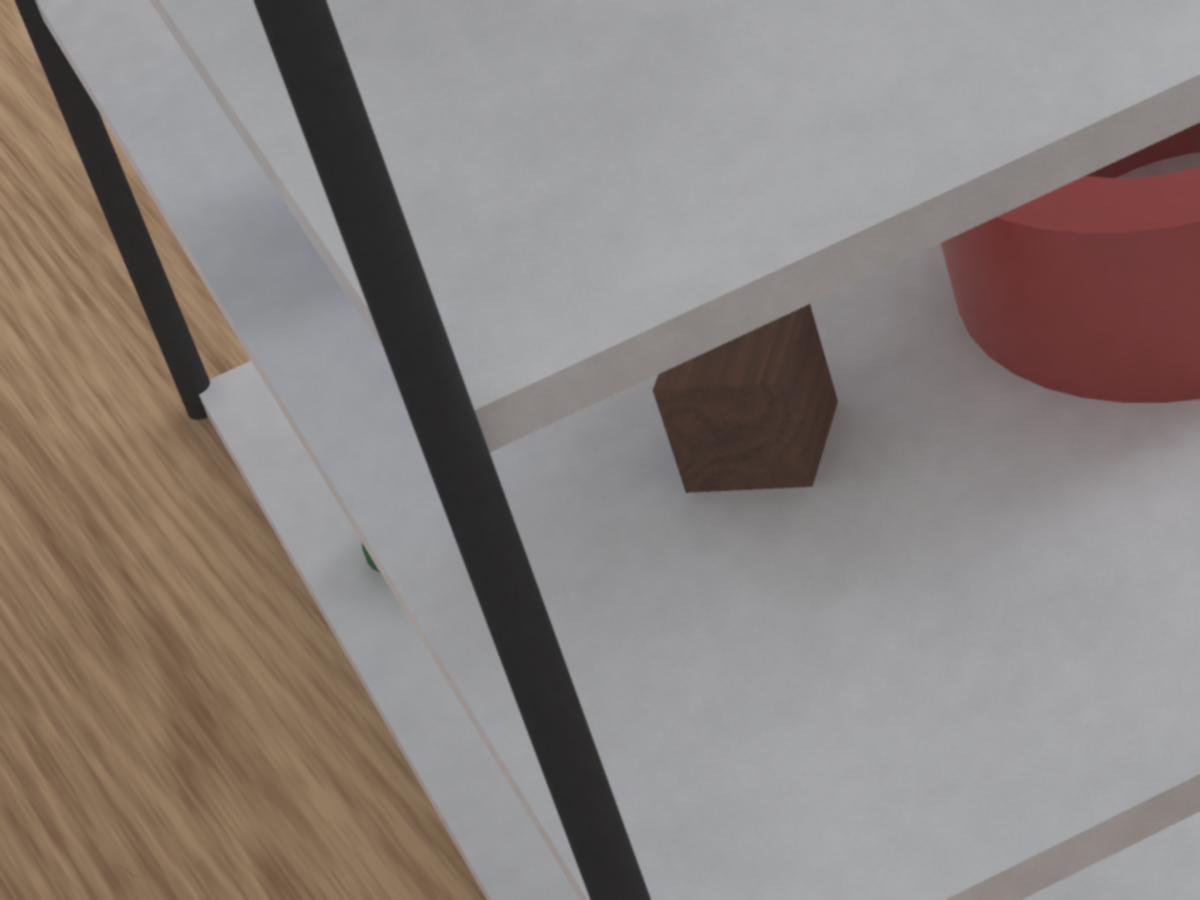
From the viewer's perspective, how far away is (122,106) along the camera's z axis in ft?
3.57

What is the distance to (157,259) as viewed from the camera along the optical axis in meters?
1.22

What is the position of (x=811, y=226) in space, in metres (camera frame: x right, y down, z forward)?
(0.037, -0.039, 0.676)

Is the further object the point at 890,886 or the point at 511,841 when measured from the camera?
the point at 511,841

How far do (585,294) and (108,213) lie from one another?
21.56 inches

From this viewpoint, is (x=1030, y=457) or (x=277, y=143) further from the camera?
(x=1030, y=457)

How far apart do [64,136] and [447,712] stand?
0.41 m

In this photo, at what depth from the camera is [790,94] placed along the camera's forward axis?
0.71 metres

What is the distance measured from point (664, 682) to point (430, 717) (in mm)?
265

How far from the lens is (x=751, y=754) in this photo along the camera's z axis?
2.653 ft

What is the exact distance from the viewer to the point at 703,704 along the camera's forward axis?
0.82 m

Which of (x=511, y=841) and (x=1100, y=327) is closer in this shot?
(x=1100, y=327)

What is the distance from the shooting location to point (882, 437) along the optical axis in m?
0.88

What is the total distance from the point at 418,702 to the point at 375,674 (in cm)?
2.1

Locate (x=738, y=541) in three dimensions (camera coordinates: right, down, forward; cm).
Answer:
(3.1, 2.1, 86.5)

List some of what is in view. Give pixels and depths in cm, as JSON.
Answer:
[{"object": "cube", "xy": [751, 409], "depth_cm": 86.2}]

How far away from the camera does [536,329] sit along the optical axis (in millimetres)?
674

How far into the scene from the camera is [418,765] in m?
1.08
